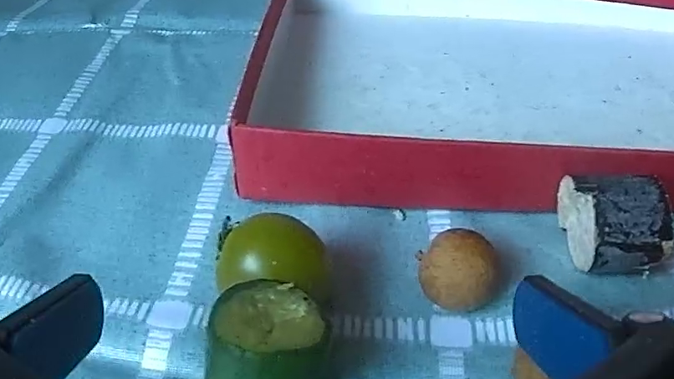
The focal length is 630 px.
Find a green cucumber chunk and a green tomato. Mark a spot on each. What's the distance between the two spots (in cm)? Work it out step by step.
Green cucumber chunk: pixel (268, 340), depth ≈ 14.6 cm
Green tomato: pixel (268, 246), depth ≈ 17.6 cm
Offset in the image plane ≈ 1.8 cm
Depth offset = 17.6 - 14.6 = 3.0 cm
Total distance = √(offset in the image plane² + depth offset²) = √(1.8² + 3.0²) = 3.5 cm
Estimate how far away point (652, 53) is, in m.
0.336
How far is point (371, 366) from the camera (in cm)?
17.3
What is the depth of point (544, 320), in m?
0.119
